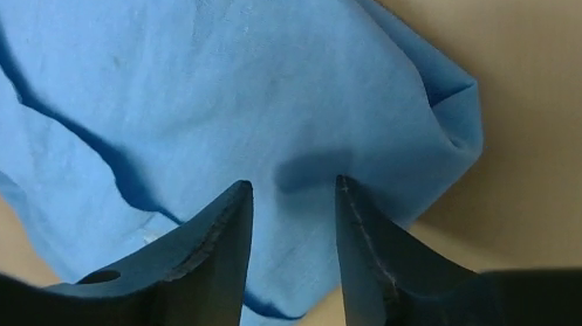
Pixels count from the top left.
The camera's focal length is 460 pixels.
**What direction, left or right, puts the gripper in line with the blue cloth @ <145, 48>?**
Left

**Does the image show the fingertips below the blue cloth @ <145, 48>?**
Yes

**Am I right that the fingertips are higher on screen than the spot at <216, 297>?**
Yes

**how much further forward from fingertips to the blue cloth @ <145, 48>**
5.5cm

